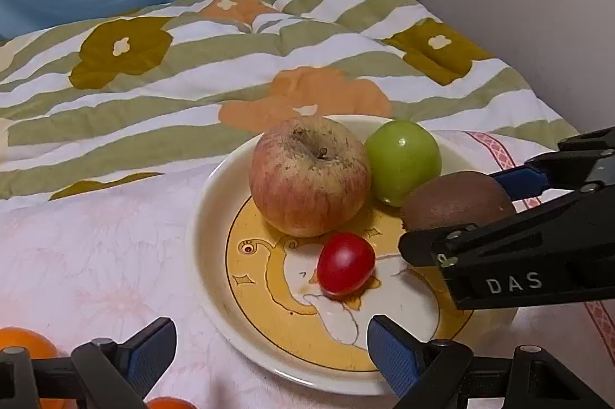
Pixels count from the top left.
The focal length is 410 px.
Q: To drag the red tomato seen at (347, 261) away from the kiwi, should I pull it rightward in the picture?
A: no
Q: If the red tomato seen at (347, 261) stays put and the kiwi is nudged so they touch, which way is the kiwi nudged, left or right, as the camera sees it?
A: left
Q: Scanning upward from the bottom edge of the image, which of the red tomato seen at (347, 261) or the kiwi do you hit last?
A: the kiwi
